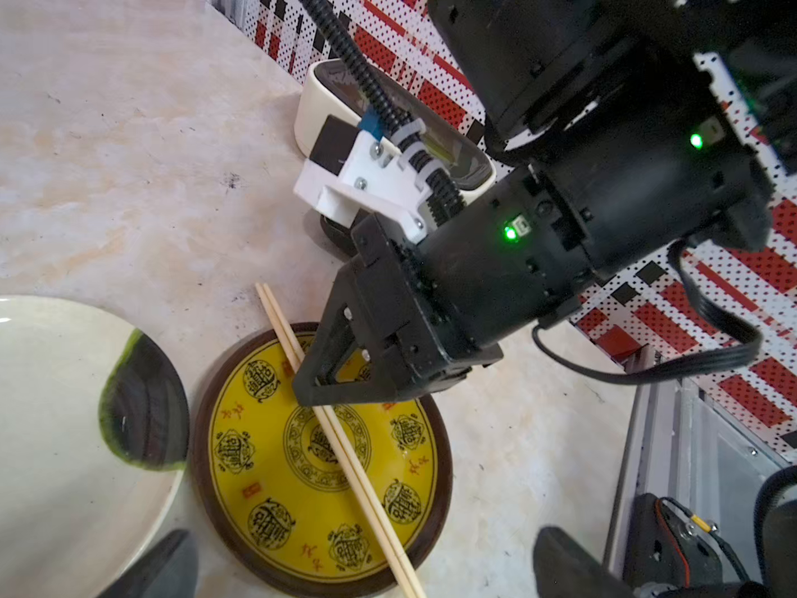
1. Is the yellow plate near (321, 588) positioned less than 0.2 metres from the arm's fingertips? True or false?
true
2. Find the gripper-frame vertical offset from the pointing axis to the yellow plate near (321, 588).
down 0.095 metres
